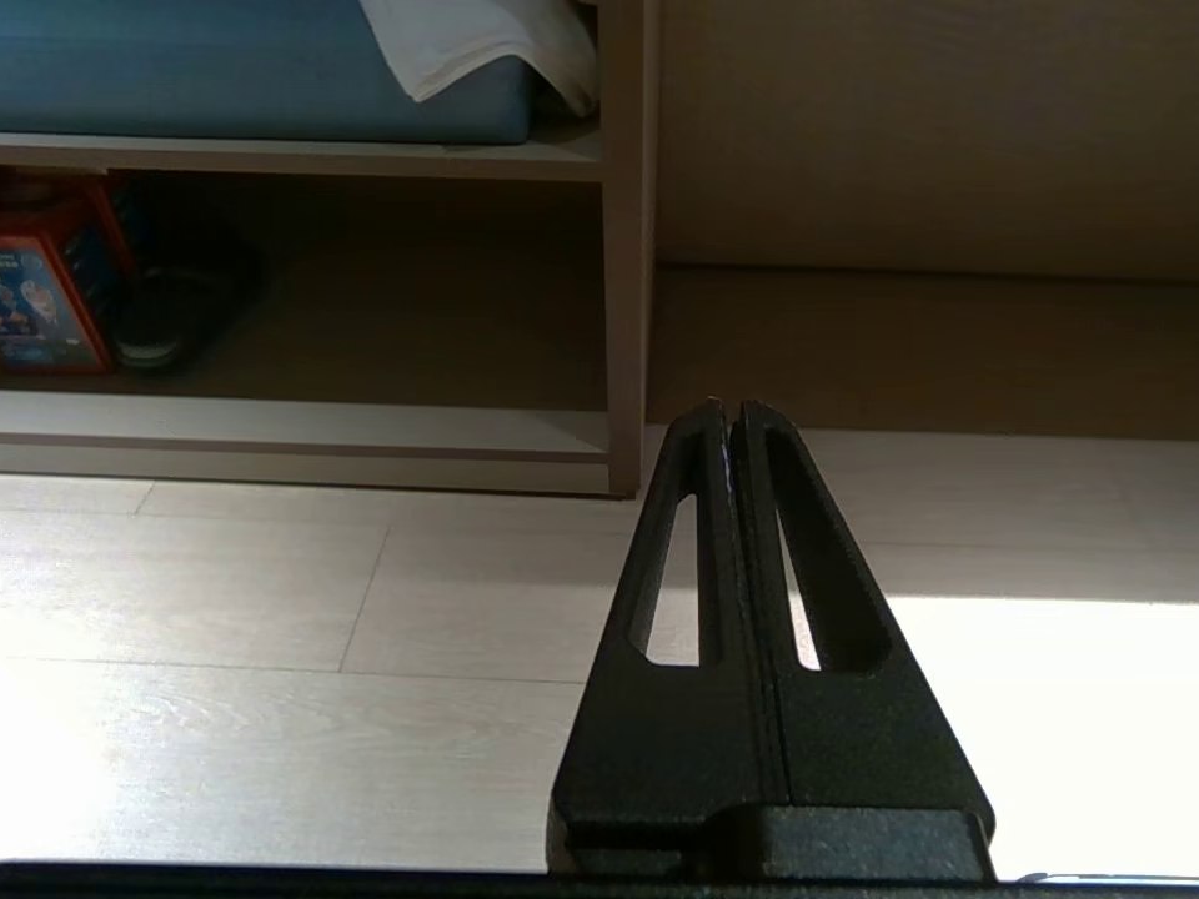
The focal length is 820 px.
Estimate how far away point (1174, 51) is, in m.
1.085
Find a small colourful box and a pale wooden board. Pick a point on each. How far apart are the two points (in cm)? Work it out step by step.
Small colourful box: at (25, 257), depth ≈ 90.1 cm
Pale wooden board: at (874, 351), depth ≈ 119.1 cm
Difference across the image ≈ 102.7 cm
Depth difference = 119.1 - 90.1 = 29.0 cm
Straight-line distance = √(difference across the image² + depth difference²) = √(102.7² + 29.0²) = 106.7 cm
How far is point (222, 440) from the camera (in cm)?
94.3
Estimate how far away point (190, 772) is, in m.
0.743
